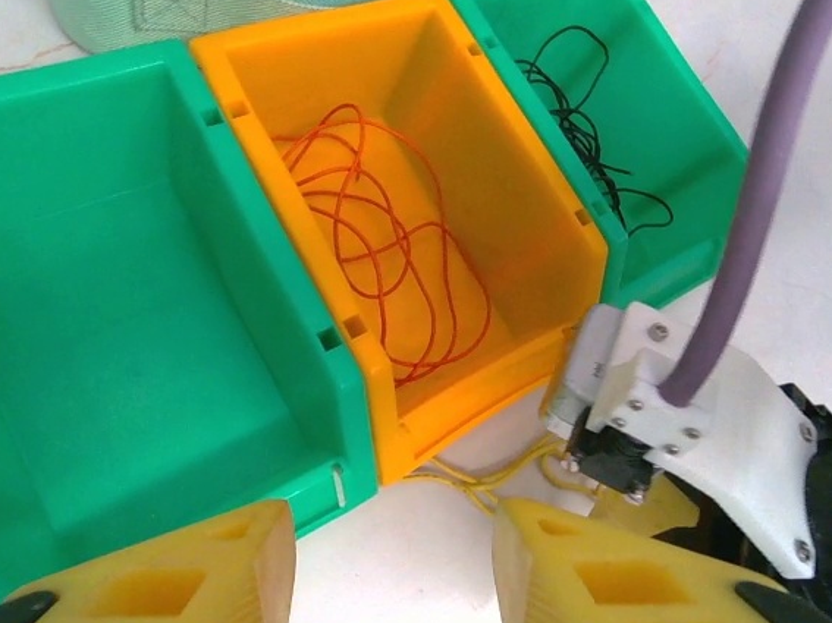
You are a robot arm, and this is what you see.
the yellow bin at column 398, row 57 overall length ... 18.0cm
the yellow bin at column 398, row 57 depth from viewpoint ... 27.2cm
